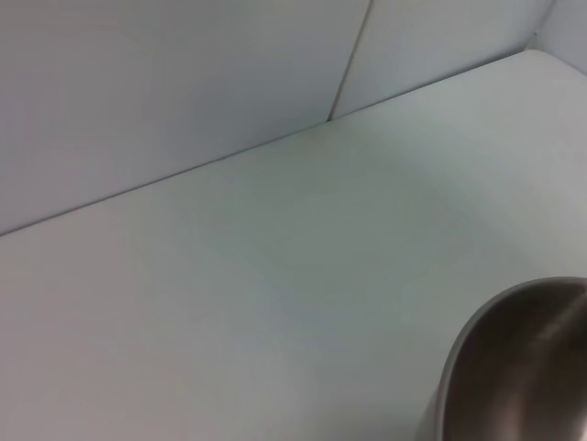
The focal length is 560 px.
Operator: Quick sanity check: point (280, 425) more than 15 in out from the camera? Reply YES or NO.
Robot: NO
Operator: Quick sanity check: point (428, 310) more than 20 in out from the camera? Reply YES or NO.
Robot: NO
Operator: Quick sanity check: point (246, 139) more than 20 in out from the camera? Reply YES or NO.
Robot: NO
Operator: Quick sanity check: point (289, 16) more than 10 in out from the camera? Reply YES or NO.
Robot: YES
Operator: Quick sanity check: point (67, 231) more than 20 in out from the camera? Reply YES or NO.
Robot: NO
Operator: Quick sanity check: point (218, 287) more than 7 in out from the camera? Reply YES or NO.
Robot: YES
